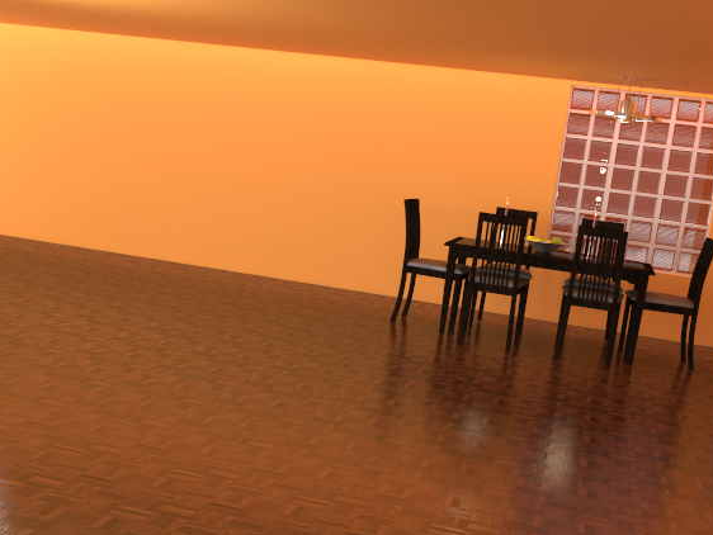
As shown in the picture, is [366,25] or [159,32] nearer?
[366,25]

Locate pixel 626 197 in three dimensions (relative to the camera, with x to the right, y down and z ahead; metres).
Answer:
(1.92, -0.50, 8.23)

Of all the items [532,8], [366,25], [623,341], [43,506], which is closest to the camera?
[43,506]

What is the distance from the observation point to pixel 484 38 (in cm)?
581

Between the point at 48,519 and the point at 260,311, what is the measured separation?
4106 millimetres

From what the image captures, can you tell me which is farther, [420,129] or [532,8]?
[420,129]

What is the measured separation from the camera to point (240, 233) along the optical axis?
8.84m

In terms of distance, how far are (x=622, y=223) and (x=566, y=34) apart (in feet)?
9.01

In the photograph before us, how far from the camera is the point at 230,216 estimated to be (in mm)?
8849

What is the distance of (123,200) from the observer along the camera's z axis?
29.6ft

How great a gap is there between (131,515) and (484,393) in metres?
2.67

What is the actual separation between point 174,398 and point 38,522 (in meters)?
1.57

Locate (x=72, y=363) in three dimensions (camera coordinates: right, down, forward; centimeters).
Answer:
(-125, 42, 489)

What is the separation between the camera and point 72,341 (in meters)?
5.35

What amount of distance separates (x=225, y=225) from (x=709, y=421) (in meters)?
4.43

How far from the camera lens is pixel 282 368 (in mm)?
5404

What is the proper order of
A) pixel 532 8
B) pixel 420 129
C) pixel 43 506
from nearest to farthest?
pixel 43 506 < pixel 532 8 < pixel 420 129

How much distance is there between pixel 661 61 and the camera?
594cm

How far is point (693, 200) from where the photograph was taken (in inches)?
321

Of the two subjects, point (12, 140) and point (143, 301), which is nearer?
point (143, 301)

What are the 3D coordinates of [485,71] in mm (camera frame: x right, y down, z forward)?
(886, -1359, 7930)

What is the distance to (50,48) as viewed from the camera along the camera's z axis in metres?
9.05

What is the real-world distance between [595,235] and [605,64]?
3.20 ft
